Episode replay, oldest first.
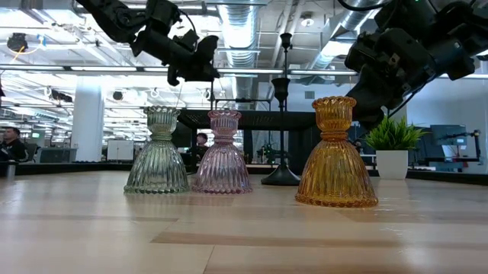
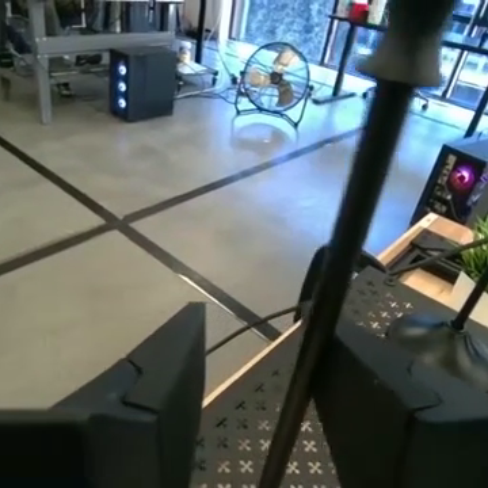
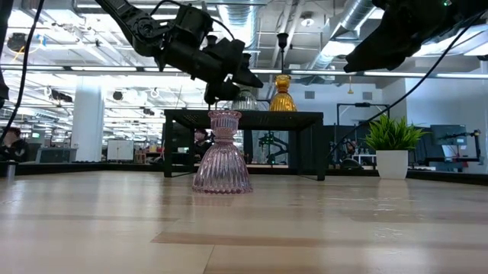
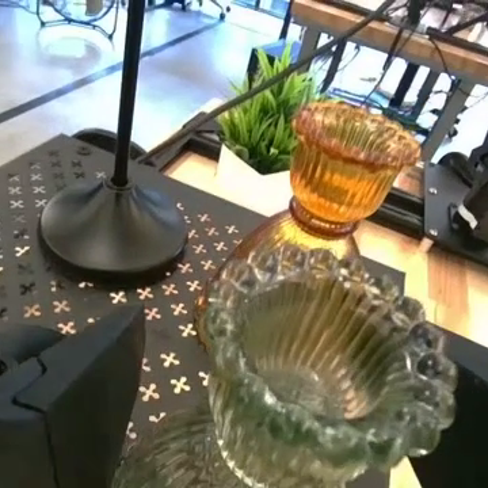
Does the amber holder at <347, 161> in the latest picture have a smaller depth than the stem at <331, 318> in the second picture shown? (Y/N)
N

